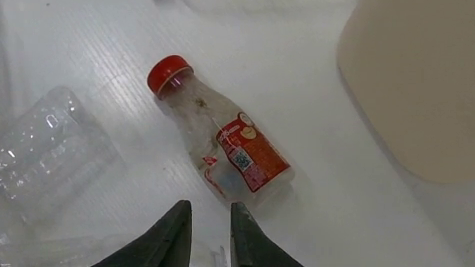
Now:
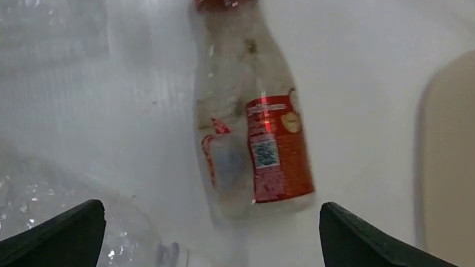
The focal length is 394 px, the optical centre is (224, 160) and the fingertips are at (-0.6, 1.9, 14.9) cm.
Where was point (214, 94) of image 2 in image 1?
[197, 143]
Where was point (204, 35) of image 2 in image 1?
[172, 111]
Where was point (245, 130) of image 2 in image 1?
[224, 153]
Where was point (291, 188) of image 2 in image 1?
[269, 172]
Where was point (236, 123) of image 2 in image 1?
[217, 153]
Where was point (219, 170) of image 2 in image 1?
[222, 186]
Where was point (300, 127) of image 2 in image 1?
[257, 133]
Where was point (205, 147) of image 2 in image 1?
[208, 178]
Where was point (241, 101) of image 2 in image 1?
[213, 137]
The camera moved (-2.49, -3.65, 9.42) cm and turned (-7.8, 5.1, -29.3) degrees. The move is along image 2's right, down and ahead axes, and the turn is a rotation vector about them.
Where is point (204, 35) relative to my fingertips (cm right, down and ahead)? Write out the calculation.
In image 1: (172, 111)
Lens distortion: small
With the camera's turn undone = (172, 111) rotated by (7.8, -5.1, 29.3) degrees = (181, 27)
Disparity in x = 181 - 204 = -23 px
Pixels from centre = 181 - 224 = -43 px
Depth = (focal length * move right - pixels from centre * move ahead) / disparity = (394 * (-2.49) - (-43) * 9.42) / (-23) = (-981.06 - (-405.06)) / (-23) = -576 / (-23) = 25.0 cm
Right of the camera = (x - centre x) * depth / focal length = (204 - 224) * 25.0 / 394 = -1.3 cm
Down from the camera = (y - centre y) * depth / focal length = (35 - 160) * 25.0 / 394 = -7.9 cm
Offset = (right, down, depth) - fingertips = (-1.3, -7.9, 25.0) - (-0.6, 1.9, 14.9) = (-0.7, -9.8, 10.1) cm
Would closing now pinch that exact spot? no
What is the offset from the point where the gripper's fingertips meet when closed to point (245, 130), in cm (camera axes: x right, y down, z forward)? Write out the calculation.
In image 1: (224, 153)
Lens distortion: small
With the camera's turn undone = (224, 153) rotated by (7.8, -5.1, 29.3) degrees = (207, 93)
Disparity in x = 207 - 245 = -38 px
Pixels from centre = 207 - 224 = -17 px
Depth = (focal length * move right - pixels from centre * move ahead) / disparity = (394 * (-2.49) - (-17) * 9.42) / (-38) = (-981.06 - (-160.14)) / (-38) = -820.92 / (-38) = 21.6 cm
Right of the camera = (x - centre x) * depth / focal length = (245 - 224) * 21.6 / 394 = 1.2 cm
Down from the camera = (y - centre y) * depth / focal length = (130 - 160) * 21.6 / 394 = -1.6 cm
Offset = (right, down, depth) - fingertips = (1.2, -1.6, 21.6) - (-0.6, 1.9, 14.9) = (1.8, -3.5, 6.7) cm
Would closing now pinch that exact spot? no
